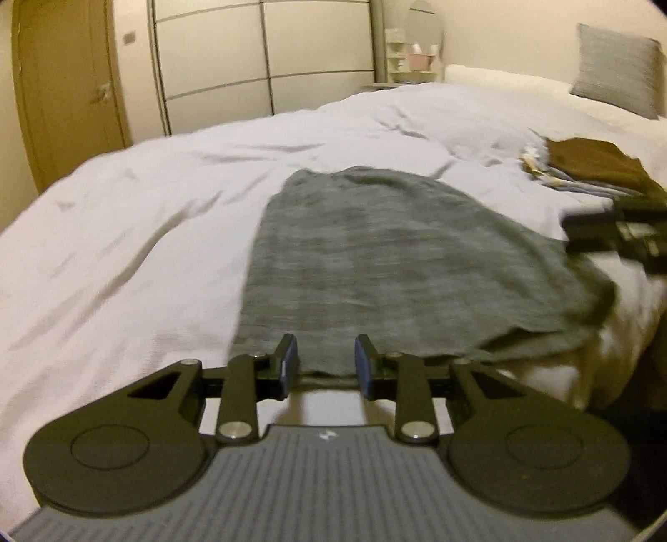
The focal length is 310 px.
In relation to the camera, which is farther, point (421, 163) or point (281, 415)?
point (421, 163)

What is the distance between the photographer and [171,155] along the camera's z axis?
0.649 metres

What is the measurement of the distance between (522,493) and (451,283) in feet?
0.574

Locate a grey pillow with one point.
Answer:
(617, 71)

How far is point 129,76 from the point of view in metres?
1.319

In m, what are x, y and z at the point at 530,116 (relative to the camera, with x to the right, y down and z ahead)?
(0.582, -0.442, 0.686)

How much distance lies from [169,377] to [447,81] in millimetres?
1853

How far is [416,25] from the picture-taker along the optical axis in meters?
1.570

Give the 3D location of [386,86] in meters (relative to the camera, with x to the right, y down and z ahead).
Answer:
(0.393, -1.286, 1.899)

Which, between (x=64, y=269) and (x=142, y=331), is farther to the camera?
(x=64, y=269)

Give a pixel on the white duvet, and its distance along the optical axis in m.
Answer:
[146,217], 0.421 m

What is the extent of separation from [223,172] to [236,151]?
0.397ft

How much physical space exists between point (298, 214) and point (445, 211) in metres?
0.144

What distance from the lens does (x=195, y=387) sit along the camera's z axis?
0.080 m

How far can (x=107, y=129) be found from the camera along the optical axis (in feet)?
4.613

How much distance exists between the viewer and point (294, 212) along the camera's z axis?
12.12 inches

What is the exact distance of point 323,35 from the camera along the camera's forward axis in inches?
68.49

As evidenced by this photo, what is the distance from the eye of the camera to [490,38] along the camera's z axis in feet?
3.809

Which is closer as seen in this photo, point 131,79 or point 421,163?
point 421,163

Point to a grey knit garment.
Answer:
(396, 258)
